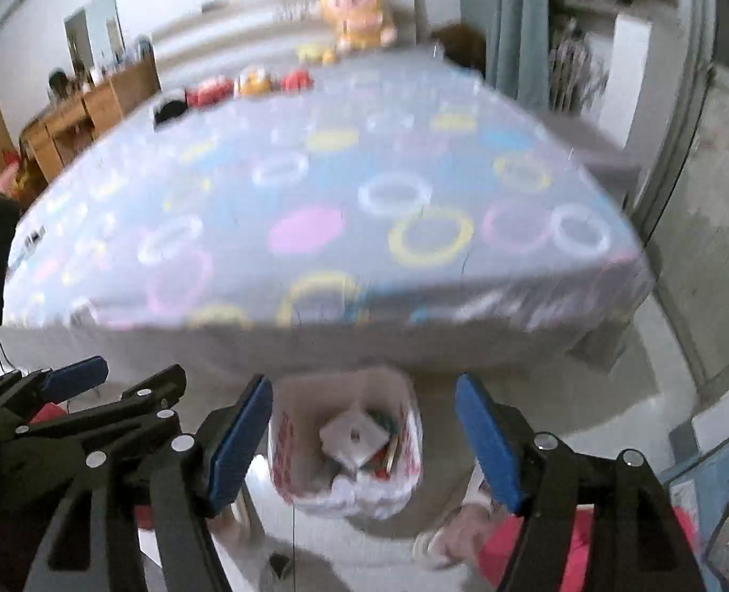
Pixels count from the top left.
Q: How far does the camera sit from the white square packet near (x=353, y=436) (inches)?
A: 22.6 inches
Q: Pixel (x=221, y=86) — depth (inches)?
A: 38.6 inches
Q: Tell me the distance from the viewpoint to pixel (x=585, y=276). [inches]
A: 13.6 inches
